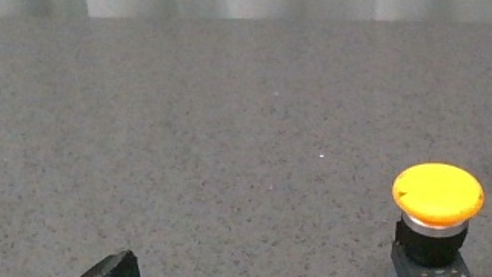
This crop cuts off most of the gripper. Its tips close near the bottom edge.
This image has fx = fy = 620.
Seen from the wrist camera, the yellow cap at (442,196) is offset from the fingertips by four centimetres right.
Ignoring sideways offset, the yellow cap at (442,196) is ahead of the fingertips along the gripper's axis by thirteen centimetres.
